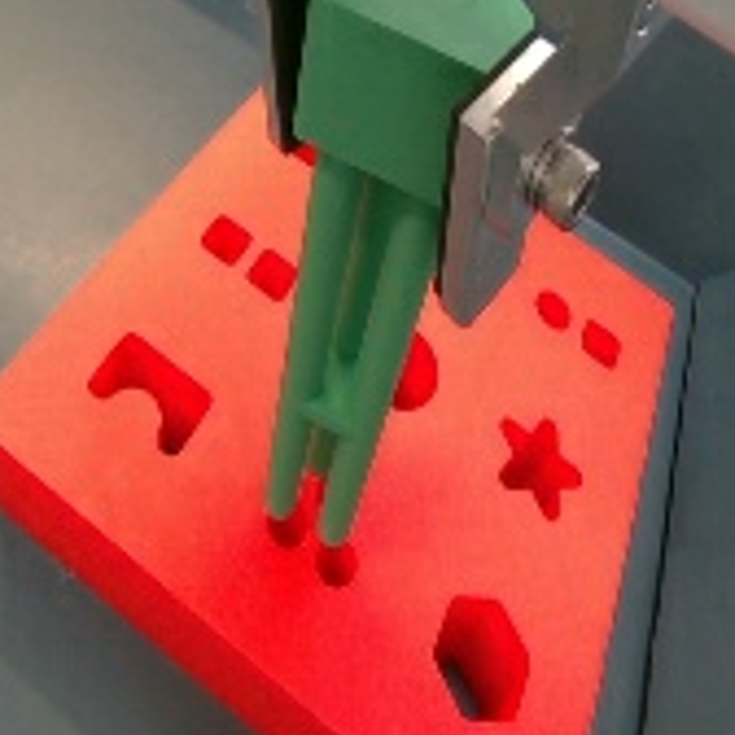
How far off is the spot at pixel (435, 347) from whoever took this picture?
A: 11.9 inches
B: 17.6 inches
A: 11.9 inches
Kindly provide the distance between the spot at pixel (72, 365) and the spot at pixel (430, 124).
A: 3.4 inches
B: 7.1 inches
B: 7.1 inches
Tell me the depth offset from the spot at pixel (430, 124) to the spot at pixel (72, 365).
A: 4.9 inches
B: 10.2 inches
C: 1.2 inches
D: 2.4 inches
A: 4.9 inches
